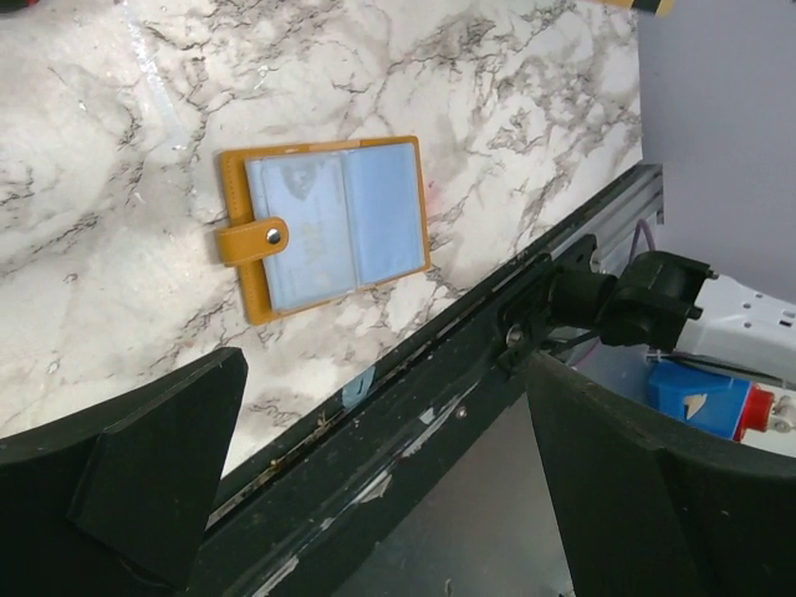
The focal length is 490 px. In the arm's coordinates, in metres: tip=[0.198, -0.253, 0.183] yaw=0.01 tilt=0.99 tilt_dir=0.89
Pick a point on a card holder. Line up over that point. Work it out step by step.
Card holder: at (327, 217)
Where the gripper would land: (177, 301)
Offset right in the image ≈ 0.093 m
Offset up in the image ≈ 0.045 m
Image right, in the arm's axes = (cos(yaw), sin(yaw)) = (cos(0.01), sin(0.01)) = (1.000, 0.010)
Image up, in the arm's axes = (-sin(yaw), cos(yaw)) = (-0.010, 1.000)
Move = offset right × image right + offset up × image up = 0.093 × (1.000, 0.010) + 0.045 × (-0.010, 1.000) = (0.093, 0.046) m
New position = tip + move = (0.198, -0.253) + (0.093, 0.046) = (0.291, -0.207) m
Distance to move = √(0.093² + 0.046²) = 0.104 m
Lined up before moving (within 0.02 m)? 0.104 ≥ 0.02, so no
